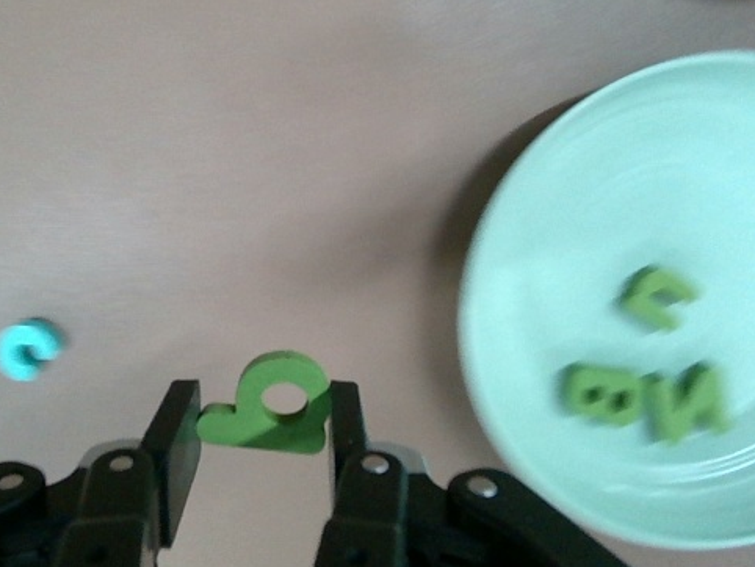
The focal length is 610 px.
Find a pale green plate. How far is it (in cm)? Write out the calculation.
Position in the image: (669, 169)
Endpoints: (628, 77), (628, 538)
Apparent size = 538 − 77 = 461 px
Real size ≈ 18.4 cm
Distance from the camera = focal length × real size / apparent size = 610 × 18.4 / 461 = 24.3 cm
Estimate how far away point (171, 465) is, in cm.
13.0
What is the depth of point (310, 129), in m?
0.26
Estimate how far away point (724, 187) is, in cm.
25.4
